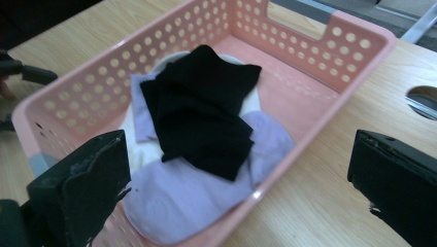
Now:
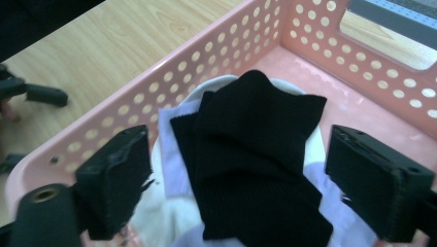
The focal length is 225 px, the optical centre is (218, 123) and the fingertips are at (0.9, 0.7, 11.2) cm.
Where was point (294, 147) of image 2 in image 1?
[233, 98]
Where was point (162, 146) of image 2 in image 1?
[133, 104]
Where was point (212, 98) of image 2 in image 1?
[171, 65]
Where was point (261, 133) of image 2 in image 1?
[206, 86]
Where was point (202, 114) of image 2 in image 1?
[163, 73]
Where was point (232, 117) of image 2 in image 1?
[183, 72]
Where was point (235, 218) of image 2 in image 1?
[185, 143]
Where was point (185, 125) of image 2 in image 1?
[151, 86]
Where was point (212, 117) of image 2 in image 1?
[170, 73]
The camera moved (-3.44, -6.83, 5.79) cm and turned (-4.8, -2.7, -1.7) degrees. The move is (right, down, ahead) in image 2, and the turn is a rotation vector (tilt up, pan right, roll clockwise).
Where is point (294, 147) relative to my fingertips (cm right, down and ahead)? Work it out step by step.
Same point in image 1: (233, 98)
Lens distortion: small
Without the rotation = (233, 98) rotated by (4.8, 2.7, 1.7) degrees = (245, 79)
Disparity in y = 79 - 147 = -68 px
Pixels from centre = 79 - 123 = -44 px
Depth = (focal length * move down - pixels from centre * move ahead) / disparity = (225 * (-6.83) - (-44) * 5.79) / (-68) = (-1536.75 - (-254.76)) / (-68) = -1281.99 / (-68) = 18.9 cm
Right of the camera = (x - centre x) * depth / focal length = (294 - 218) * 18.9 / 225 = 6.4 cm
Down from the camera = (y - centre y) * depth / focal length = (147 - 123) * 18.9 / 225 = 2.0 cm
From the fingertips = (right, down, depth) - fingertips = (6.4, 2.0, 18.9) - (0.9, 0.7, 11.2) = (5.5, 1.3, 7.7) cm
Is that point where the fingertips would close? no
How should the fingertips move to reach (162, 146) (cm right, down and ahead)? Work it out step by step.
Same point in image 1: (133, 104)
Lens distortion: small
Without the rotation = (133, 104) rotated by (4.8, 2.7, 1.7) degrees = (145, 83)
Disparity in y = 83 - 146 = -63 px
Pixels from centre = 83 - 123 = -40 px
Depth = (focal length * move down - pixels from centre * move ahead) / disparity = (225 * (-6.83) - (-40) * 5.79) / (-63) = (-1536.75 - (-231.6)) / (-63) = -1305.15 / (-63) = 20.7 cm
Right of the camera = (x - centre x) * depth / focal length = (162 - 218) * 20.7 / 225 = -5.2 cm
Down from the camera = (y - centre y) * depth / focal length = (146 - 123) * 20.7 / 225 = 2.1 cm
From the fingertips = (right, down, depth) - fingertips = (-5.2, 2.1, 20.7) - (0.9, 0.7, 11.2) = (-6.1, 1.4, 9.5) cm
Is that point where the fingertips would close? no
